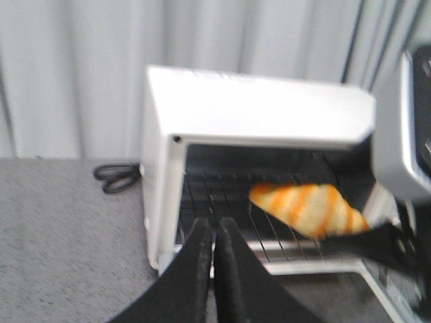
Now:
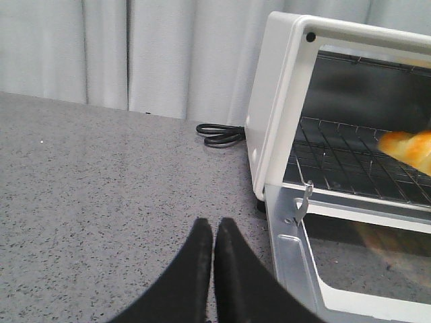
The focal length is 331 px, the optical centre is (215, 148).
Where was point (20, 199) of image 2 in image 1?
out of view
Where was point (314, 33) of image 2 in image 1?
[180, 138]
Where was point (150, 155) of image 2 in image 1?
[45, 219]
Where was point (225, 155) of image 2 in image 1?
[124, 201]
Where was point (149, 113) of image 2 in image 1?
[41, 157]
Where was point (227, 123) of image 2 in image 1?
[125, 155]
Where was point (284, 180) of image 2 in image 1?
[176, 243]
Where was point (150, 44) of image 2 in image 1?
[29, 90]
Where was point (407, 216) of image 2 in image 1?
[274, 256]
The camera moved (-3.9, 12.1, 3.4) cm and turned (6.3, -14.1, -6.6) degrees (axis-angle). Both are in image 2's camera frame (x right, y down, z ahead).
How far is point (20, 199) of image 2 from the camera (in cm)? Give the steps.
Match in image 1: out of view, so can't triangulate
Depth ~ 33.3 cm
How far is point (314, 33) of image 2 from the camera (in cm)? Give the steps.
Match in image 1: (180, 138)
Lens distortion: small
With the camera's turn undone = (180, 138) rotated by (-6.3, 14.1, 6.6) degrees = (261, 175)
Parallax in y = 175 - 33 = 142 px
Pixels from centre = 175 - 148 = 27 px
Depth = (focal length * move down - pixels from centre * move ahead) / parallax = (331 * 12.1 - 27 * 3.4) / 142 = (4005.1 - 91.8) / 142 = 3913.3 / 142 = 27.6 cm
